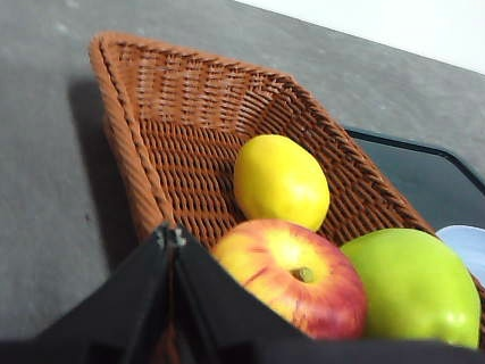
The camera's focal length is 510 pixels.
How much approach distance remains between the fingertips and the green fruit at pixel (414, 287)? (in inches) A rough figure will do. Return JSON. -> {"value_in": 4}
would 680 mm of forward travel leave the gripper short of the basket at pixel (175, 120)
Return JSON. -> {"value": false}
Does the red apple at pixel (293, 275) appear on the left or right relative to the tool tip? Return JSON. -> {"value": "right"}
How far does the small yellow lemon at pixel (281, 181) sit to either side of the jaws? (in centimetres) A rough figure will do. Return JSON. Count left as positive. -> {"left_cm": -7}
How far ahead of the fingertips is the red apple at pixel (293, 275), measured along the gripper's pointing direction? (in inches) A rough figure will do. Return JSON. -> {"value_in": 3}
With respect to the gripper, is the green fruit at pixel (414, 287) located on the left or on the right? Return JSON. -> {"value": "right"}
